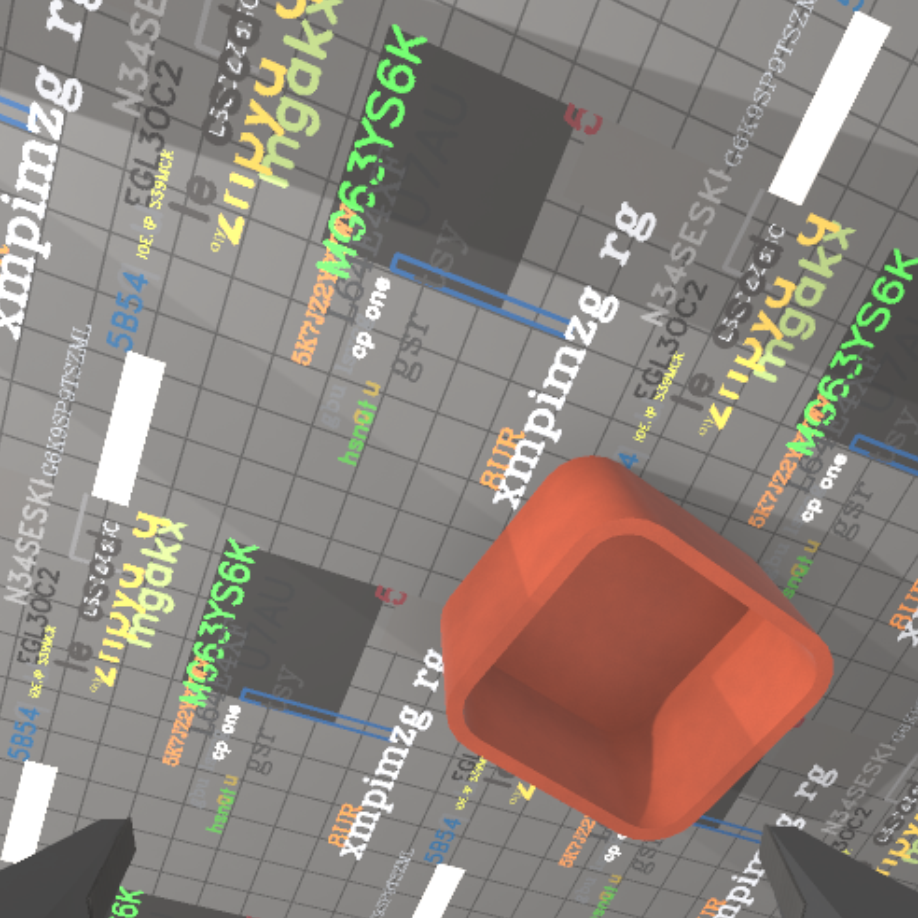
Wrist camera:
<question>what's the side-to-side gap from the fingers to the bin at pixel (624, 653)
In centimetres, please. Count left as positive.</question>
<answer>-9.0</answer>
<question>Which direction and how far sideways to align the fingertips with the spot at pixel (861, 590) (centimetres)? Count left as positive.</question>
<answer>-21.4</answer>
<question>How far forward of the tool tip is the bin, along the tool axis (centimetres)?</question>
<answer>27.3</answer>
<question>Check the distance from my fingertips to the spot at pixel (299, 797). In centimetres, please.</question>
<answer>36.1</answer>
